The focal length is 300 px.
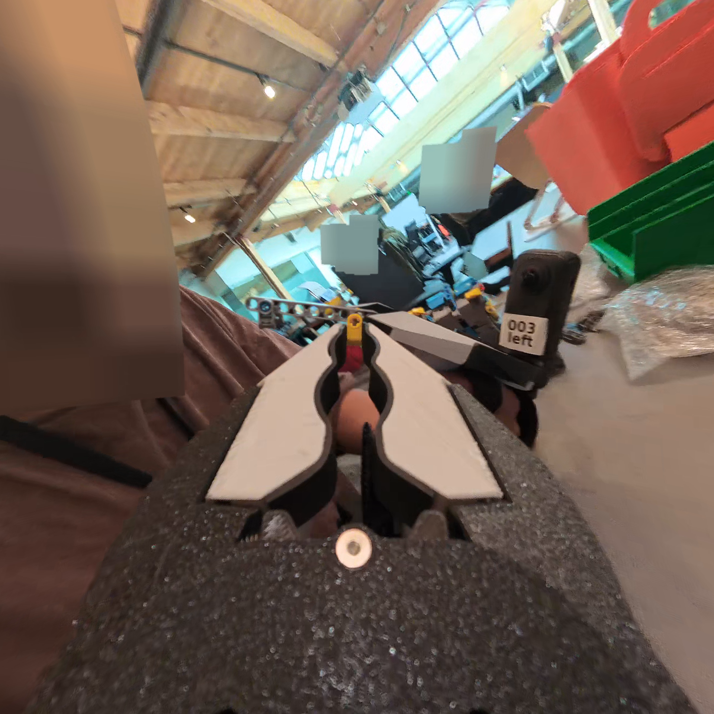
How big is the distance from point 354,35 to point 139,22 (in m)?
2.83

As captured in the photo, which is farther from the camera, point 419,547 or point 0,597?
point 0,597

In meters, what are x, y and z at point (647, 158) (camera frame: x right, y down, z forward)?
(0.434, -0.296, 0.448)

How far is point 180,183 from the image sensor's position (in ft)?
14.06

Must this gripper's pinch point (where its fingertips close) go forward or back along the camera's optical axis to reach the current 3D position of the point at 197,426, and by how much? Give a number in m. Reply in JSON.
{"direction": "forward", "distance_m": 0.141}

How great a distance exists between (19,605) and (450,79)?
691.2 cm

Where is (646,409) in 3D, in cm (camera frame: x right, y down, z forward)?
(25.9, 4.7, 26.8)

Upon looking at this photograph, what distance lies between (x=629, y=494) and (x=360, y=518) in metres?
0.25

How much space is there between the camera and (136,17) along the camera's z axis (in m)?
2.37

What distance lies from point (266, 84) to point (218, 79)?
61.4cm

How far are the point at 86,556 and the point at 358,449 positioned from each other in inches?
11.09

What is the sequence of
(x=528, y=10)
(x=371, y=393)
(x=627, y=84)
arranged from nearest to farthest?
(x=371, y=393), (x=627, y=84), (x=528, y=10)

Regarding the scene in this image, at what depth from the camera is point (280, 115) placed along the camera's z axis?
176.99 inches

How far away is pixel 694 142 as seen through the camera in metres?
0.42

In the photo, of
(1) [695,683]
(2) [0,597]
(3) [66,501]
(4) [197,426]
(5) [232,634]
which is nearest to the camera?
(5) [232,634]

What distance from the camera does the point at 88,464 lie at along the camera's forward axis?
23.3 cm

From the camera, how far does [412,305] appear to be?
3.738ft

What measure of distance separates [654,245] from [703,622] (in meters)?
0.34

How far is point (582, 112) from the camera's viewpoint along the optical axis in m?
0.47

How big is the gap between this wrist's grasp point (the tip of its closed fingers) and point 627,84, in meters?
0.58

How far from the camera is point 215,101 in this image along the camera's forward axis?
3605 mm

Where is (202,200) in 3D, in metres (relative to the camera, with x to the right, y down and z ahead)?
(-2.361, -2.400, 4.587)

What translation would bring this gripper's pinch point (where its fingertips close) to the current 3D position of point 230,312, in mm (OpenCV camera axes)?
(-175, -47, 263)

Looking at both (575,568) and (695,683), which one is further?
(695,683)

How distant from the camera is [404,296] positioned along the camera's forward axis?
4.624 feet

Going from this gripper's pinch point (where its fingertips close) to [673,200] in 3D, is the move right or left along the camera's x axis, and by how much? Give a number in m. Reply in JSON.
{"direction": "right", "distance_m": 0.474}

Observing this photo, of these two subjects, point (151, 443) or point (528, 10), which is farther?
point (528, 10)
